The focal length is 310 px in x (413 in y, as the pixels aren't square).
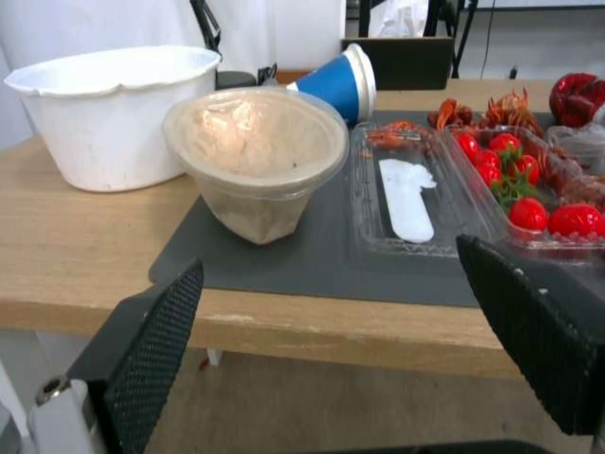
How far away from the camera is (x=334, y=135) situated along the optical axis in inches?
10.04

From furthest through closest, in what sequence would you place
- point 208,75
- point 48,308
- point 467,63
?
1. point 467,63
2. point 208,75
3. point 48,308

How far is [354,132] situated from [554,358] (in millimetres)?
339

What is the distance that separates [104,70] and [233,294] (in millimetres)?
378

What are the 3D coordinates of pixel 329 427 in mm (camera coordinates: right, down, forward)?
(86, 467, 963)

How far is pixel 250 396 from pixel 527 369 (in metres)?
1.07

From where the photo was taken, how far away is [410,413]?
38.78 inches

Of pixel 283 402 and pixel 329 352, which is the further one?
pixel 283 402

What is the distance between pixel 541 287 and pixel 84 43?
1.03 metres

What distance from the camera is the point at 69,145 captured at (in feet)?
1.07

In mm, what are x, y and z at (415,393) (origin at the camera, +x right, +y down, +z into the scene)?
(383, 414, 1033)

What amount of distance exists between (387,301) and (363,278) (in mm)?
24

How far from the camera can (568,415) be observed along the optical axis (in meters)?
0.07

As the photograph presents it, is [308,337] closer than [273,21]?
Yes

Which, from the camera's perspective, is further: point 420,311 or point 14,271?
point 14,271

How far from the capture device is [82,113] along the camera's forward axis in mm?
302

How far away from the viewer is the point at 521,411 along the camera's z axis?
984mm

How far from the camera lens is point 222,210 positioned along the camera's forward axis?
9.72 inches

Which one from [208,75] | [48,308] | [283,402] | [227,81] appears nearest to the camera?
[48,308]

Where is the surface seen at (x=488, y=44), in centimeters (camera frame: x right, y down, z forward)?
(151.7, -112.7, 248.3)

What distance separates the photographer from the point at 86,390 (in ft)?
0.22

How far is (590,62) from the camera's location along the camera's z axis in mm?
2463

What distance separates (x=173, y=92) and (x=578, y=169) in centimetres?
40.0
